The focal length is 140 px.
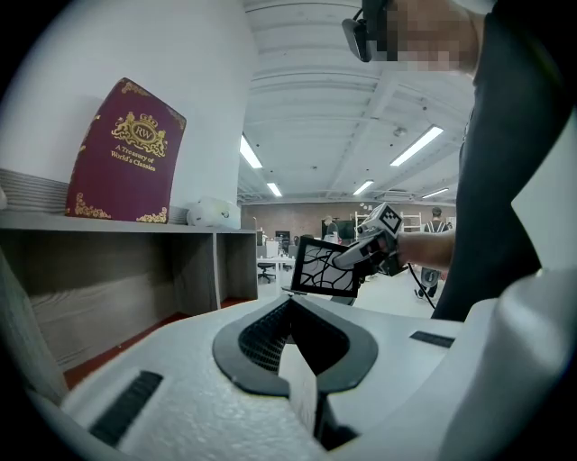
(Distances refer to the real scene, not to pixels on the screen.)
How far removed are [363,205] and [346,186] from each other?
42.31 inches

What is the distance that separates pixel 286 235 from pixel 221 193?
4.15 metres

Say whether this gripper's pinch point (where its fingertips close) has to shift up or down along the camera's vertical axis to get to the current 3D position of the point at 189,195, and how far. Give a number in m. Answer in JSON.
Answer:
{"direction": "up", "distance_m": 0.143}

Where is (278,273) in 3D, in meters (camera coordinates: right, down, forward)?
(-0.200, 0.966, 2.818)

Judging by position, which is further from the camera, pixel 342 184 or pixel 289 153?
pixel 342 184

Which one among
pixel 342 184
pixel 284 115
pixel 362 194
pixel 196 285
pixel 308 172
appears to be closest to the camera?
pixel 196 285

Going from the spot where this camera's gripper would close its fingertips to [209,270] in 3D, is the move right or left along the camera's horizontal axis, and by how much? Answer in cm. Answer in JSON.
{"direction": "left", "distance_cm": 16.9}

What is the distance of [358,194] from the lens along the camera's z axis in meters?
4.44

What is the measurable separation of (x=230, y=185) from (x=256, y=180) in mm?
3648

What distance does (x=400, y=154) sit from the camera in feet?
5.95

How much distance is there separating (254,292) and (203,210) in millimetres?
366

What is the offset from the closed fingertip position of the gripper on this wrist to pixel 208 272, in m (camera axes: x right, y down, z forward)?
(-0.171, 0.038, 0.142)

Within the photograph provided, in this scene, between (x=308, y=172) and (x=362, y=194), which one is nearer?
(x=308, y=172)

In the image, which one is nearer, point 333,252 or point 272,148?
point 333,252

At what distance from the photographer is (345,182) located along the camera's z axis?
13.606 feet

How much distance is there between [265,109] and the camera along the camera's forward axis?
5.004 feet

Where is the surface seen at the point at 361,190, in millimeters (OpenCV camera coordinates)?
(2285, -1180, 3845)

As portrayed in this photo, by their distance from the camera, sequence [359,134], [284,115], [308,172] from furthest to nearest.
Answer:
[308,172] > [359,134] > [284,115]

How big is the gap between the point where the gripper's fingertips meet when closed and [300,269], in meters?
0.17

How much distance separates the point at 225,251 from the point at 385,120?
239.3 centimetres

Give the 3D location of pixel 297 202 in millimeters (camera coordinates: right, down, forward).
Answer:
(333, -913, 4659)

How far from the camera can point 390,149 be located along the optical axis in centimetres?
220.6

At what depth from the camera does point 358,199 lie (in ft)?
14.98

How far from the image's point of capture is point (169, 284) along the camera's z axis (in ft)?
0.83

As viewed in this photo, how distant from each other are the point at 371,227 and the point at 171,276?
1.609 ft

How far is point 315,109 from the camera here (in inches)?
59.76

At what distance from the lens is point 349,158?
2.55 meters
